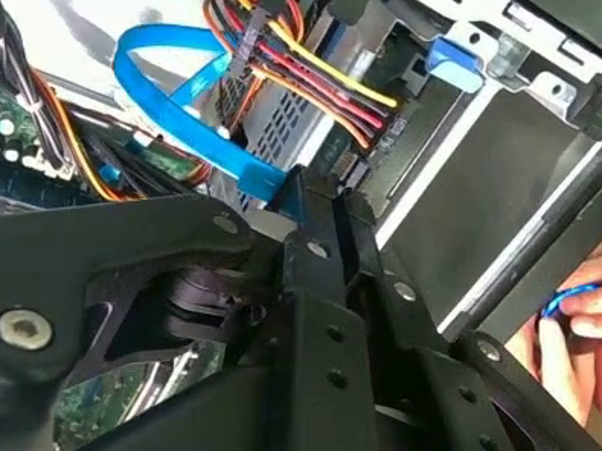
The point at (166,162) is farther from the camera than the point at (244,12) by 0.123 meters.
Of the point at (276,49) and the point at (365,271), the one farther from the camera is the point at (276,49).
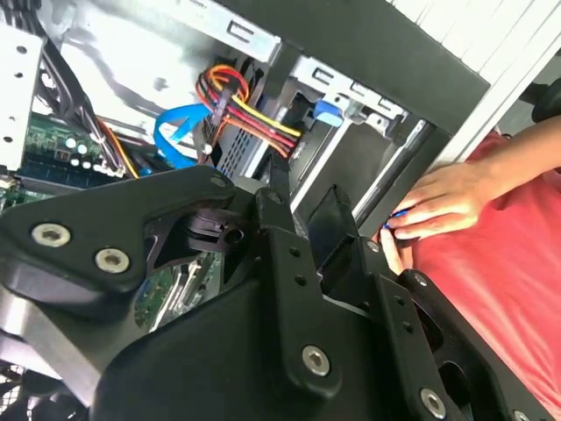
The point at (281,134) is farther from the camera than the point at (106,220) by 0.128 meters.
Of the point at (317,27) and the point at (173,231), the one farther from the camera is the point at (317,27).
